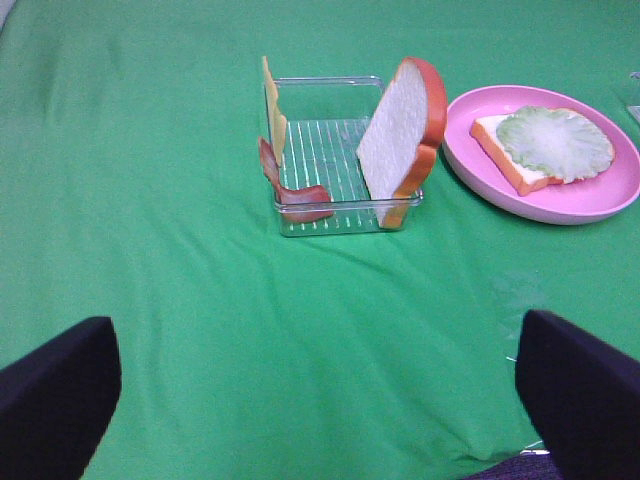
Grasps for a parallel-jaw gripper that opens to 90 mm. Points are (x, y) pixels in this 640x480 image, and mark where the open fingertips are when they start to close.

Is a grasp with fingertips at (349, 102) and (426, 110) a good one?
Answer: No

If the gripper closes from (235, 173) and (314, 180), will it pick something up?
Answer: Yes

